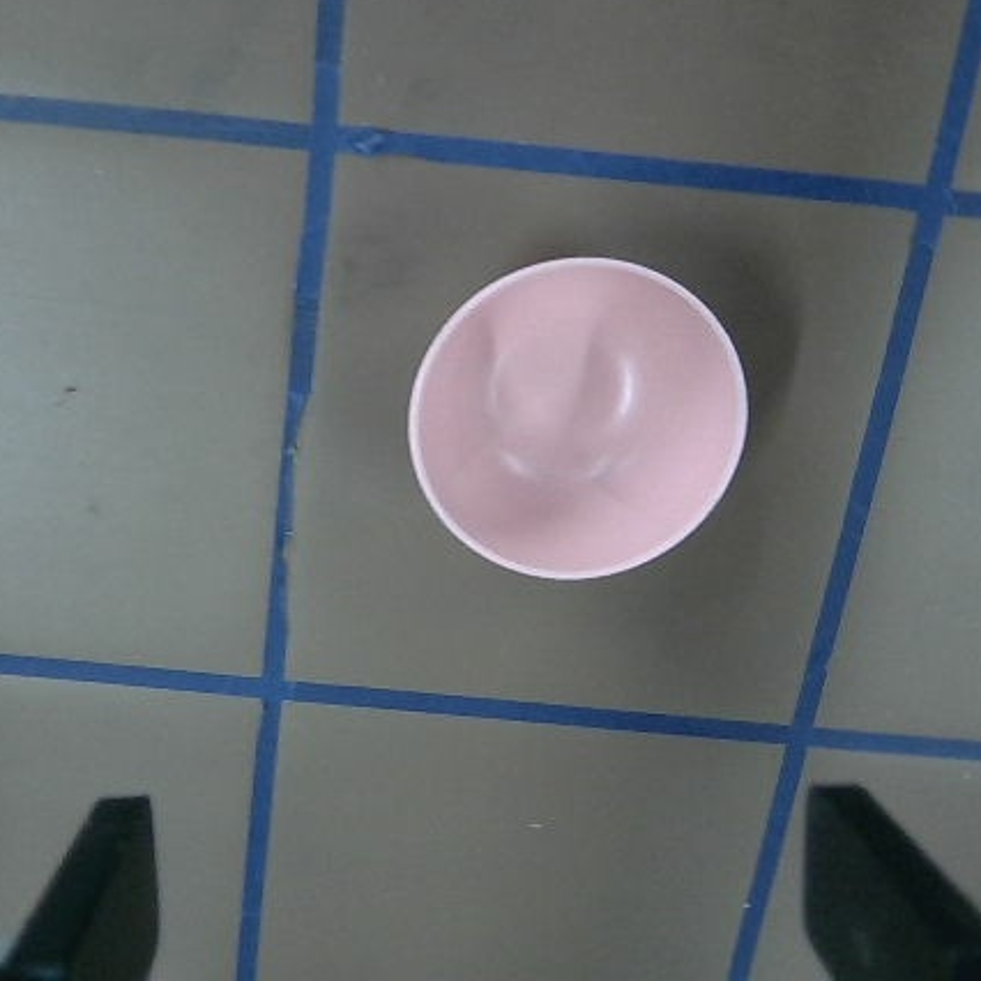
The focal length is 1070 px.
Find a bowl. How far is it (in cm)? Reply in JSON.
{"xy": [581, 394], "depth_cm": 42.9}
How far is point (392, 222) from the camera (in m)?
0.414
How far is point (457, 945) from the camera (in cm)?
51.6
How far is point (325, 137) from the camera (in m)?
0.404
